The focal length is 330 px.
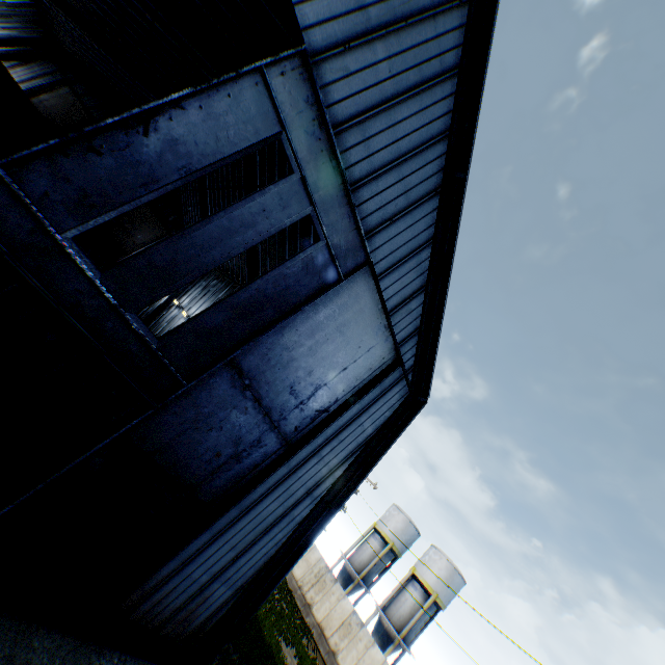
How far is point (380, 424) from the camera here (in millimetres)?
11641

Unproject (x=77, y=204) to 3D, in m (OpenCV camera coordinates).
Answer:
(-4.04, -2.03, 5.26)

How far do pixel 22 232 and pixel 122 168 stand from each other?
5.74 ft

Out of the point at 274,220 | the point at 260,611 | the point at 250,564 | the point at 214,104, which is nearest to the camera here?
the point at 214,104

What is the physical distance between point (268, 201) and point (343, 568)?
128 ft

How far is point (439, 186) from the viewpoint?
956 centimetres

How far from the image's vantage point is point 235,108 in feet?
19.8

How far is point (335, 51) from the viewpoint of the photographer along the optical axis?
22.4 feet

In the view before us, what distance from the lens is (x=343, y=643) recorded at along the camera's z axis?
24.8 meters

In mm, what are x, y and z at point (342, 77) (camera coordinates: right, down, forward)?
(210, -5418, 7062)

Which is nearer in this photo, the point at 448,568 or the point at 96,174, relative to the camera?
the point at 96,174

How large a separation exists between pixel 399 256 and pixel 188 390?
6.58 m

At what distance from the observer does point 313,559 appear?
3008 centimetres

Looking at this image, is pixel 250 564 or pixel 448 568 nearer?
pixel 250 564

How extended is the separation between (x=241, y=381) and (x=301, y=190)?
462cm

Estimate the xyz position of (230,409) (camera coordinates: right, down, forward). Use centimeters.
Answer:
(-251, 190, 814)

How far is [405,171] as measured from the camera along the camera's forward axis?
8.75 metres

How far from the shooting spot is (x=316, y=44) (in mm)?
6574

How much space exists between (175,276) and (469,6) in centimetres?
960

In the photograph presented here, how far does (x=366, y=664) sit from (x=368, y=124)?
32440 mm

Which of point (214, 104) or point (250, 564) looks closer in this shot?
point (214, 104)

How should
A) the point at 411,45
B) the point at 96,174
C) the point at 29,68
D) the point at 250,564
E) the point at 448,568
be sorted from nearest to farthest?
the point at 96,174 → the point at 411,45 → the point at 250,564 → the point at 448,568 → the point at 29,68

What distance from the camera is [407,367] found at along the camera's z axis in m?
11.4
